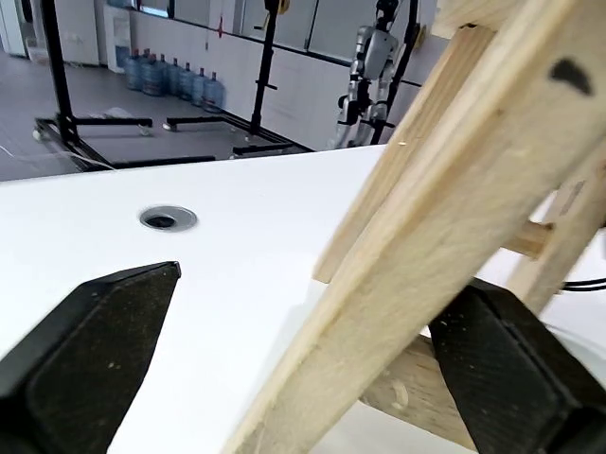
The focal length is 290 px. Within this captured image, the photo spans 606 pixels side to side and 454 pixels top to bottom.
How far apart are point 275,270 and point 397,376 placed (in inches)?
8.14

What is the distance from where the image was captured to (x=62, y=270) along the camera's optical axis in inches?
8.84

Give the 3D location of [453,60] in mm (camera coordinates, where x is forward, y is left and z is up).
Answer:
(198, -103, 129)

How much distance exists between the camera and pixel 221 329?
21.4 cm

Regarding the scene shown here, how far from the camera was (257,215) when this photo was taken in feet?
1.194

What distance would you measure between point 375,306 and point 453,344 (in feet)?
0.085

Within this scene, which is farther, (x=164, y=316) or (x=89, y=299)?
(x=164, y=316)

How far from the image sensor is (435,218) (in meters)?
0.060

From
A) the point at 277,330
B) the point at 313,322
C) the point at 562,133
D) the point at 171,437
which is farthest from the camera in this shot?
the point at 277,330

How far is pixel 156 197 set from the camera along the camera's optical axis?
0.344m

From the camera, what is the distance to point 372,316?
0.065 metres

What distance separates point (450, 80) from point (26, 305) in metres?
0.329

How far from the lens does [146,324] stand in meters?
0.078

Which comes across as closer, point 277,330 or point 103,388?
point 103,388

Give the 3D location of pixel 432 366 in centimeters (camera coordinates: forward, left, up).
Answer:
(8.4, -3.8, -3.5)

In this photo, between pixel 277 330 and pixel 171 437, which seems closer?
pixel 171 437

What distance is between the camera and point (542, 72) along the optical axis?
0.047 metres

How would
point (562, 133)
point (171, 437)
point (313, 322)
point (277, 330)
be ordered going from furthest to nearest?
point (277, 330)
point (171, 437)
point (313, 322)
point (562, 133)

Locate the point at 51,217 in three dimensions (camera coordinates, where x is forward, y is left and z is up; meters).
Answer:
(0.271, 0.238, 0.029)

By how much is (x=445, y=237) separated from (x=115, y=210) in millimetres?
334

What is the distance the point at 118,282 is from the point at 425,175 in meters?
0.073

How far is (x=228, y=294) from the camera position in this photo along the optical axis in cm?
24.4
